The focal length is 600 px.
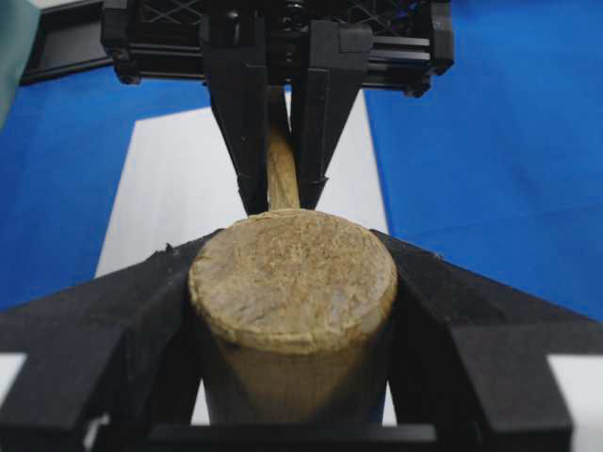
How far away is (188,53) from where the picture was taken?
0.669ft

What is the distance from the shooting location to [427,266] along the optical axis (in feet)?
0.407

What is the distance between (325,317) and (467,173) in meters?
0.325

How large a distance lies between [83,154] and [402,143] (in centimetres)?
27.1

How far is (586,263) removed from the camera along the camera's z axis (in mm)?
337

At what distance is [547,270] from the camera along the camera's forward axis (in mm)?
339

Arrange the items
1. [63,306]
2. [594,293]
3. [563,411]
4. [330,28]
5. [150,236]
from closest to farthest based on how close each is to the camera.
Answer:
[563,411] → [63,306] → [330,28] → [594,293] → [150,236]

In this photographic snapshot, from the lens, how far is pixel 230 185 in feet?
1.453

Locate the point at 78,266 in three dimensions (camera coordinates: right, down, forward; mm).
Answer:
(-148, 30, 418)

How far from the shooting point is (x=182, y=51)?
203mm

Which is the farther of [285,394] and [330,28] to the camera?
[330,28]

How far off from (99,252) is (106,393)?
352 mm

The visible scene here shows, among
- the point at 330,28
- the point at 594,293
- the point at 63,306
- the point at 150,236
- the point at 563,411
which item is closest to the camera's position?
the point at 563,411

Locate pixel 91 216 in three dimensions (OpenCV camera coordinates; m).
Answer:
(-0.151, -0.005, 0.454)

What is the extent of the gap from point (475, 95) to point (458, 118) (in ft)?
0.101

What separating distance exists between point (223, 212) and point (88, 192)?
12.6 centimetres

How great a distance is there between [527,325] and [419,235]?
0.942ft

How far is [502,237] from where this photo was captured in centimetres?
36.1

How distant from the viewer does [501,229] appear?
0.366 metres

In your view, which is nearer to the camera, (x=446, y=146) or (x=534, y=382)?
(x=534, y=382)

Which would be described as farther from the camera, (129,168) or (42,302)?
(129,168)

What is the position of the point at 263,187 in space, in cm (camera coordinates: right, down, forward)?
(-0.9, -1.2, 20.4)

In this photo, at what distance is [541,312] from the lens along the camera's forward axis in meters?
0.097
